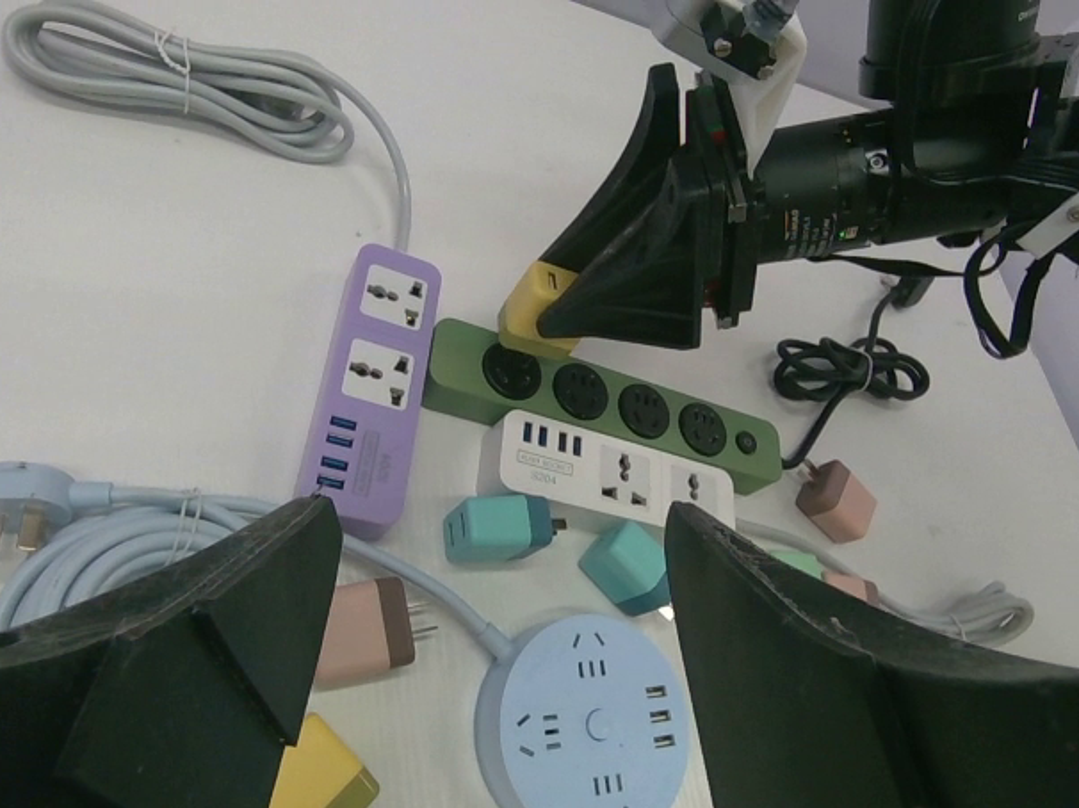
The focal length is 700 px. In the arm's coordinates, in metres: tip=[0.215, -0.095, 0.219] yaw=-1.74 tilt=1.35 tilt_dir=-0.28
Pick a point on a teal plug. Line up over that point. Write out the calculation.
Teal plug: pixel (624, 561)
Spot straight below the gripper: (317, 640)
Offset right in the image ≈ 0.148 m
Offset up in the image ≈ 0.048 m
Image right, in the arm's axes = (cos(yaw), sin(yaw)) = (cos(-1.74), sin(-1.74)) = (-0.168, -0.986)
Image up, in the arm's axes = (-sin(yaw), cos(yaw)) = (0.986, -0.168)
Move = offset right · image right + offset up · image up = 0.148 · (-0.168, -0.986) + 0.048 · (0.986, -0.168) = (0.022, -0.154) m
Goal = tip + move = (0.215, -0.095) + (0.022, -0.154) = (0.237, -0.249) m
Length of the move = √(0.022² + (-0.154)²) = 0.156 m
Lined up before moving (within 0.02 m)? 0.156 ≥ 0.02, so no
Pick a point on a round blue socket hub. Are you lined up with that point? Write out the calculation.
Round blue socket hub: pixel (579, 712)
Spot straight below the gripper: (317, 640)
Offset right in the image ≈ 0.124 m
Offset up in the image ≈ -0.029 m
Image right, in the arm's axes = (cos(yaw), sin(yaw)) = (cos(-1.74), sin(-1.74)) = (-0.168, -0.986)
Image up, in the arm's axes = (-sin(yaw), cos(yaw)) = (0.986, -0.168)
Move = offset right · image right + offset up · image up = 0.124 · (-0.168, -0.986) + (-0.029) · (0.986, -0.168) = (-0.049, -0.117) m
Goal = tip + move = (0.215, -0.095) + (-0.049, -0.117) = (0.166, -0.212) m
Length of the move = √((-0.049)² + (-0.117)²) = 0.127 m
Lined up (within 0.02 m)? 0.127 ≥ 0.02, so no
